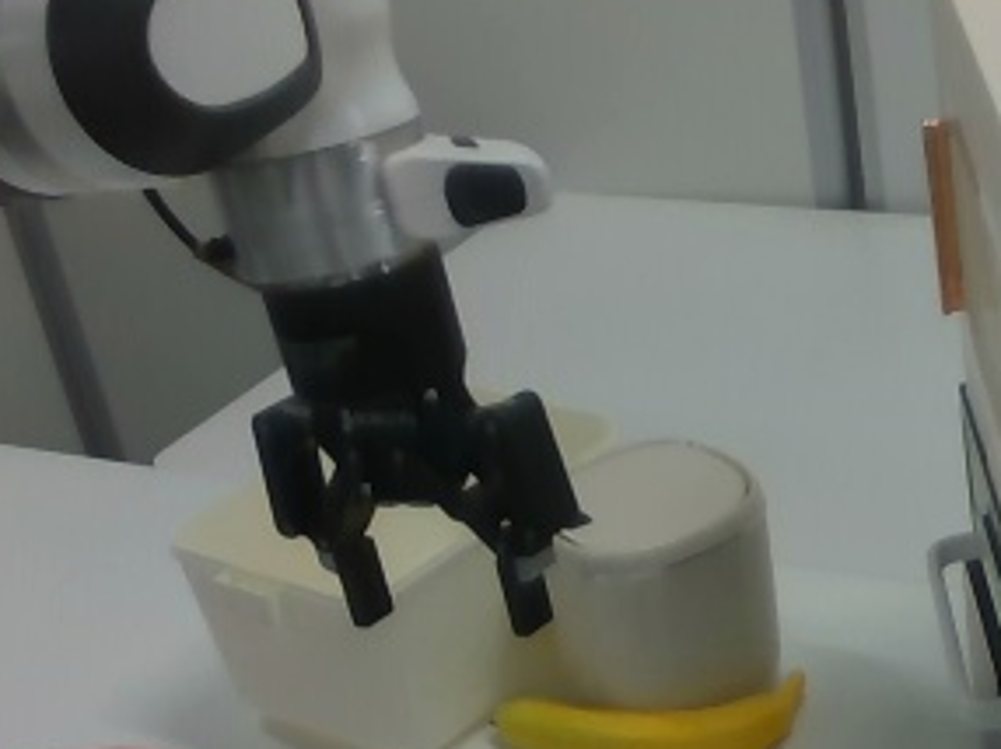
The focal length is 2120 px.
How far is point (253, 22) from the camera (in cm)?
75.2
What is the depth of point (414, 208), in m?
0.84
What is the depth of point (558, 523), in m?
0.88
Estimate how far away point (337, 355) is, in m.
0.85
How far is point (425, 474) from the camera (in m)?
0.89
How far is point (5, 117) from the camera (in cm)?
73.9
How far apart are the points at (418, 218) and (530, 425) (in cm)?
9.4
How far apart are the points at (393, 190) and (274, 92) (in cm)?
7.4
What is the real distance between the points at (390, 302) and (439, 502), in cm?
8.7
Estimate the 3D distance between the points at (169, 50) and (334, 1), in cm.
9.3
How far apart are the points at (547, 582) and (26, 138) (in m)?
0.28
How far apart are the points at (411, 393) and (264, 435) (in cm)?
9.2
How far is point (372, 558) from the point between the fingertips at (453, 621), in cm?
5.1
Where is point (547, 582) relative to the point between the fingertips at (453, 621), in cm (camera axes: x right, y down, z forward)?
4.6, -1.6, -3.4
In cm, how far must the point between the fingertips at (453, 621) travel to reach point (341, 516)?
6.7
